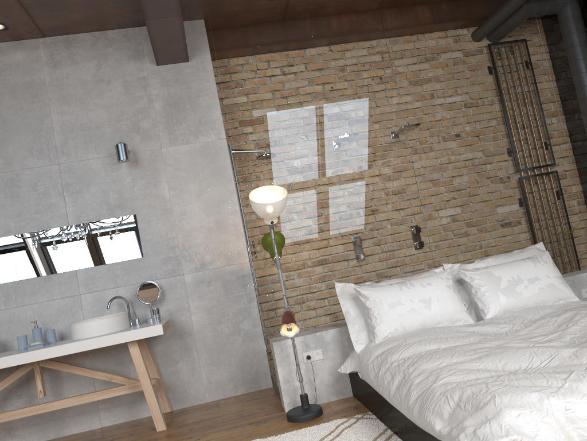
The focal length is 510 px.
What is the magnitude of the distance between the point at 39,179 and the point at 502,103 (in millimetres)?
3986

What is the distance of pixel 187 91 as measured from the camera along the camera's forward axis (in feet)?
15.0

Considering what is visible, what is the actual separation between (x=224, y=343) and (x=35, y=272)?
5.51 ft

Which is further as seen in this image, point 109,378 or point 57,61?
point 57,61

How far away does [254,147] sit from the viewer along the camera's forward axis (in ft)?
13.0

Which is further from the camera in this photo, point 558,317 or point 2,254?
point 2,254

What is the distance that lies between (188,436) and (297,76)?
280 cm

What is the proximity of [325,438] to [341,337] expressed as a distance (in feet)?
2.99

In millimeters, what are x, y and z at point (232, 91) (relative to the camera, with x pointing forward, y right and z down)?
(3990, -479, -1015)

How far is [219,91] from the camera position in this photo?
5065 millimetres

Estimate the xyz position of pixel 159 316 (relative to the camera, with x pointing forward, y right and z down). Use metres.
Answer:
(4.06, -1.07, 0.76)

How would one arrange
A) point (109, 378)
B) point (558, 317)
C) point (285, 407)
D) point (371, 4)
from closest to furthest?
point (558, 317), point (285, 407), point (109, 378), point (371, 4)

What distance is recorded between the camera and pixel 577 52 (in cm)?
494

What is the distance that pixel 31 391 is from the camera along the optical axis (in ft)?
13.6

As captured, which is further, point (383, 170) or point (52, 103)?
point (52, 103)

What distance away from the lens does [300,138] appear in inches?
159

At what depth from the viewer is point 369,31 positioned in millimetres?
4215

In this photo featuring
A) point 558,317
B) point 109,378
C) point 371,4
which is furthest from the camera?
point 371,4

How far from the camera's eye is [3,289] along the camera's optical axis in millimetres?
4184

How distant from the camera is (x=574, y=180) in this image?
435 cm

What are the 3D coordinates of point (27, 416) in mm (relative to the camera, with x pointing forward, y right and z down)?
(4112, -2149, 1583)

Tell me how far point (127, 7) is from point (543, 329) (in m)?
3.92

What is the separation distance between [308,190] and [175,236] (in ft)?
4.21
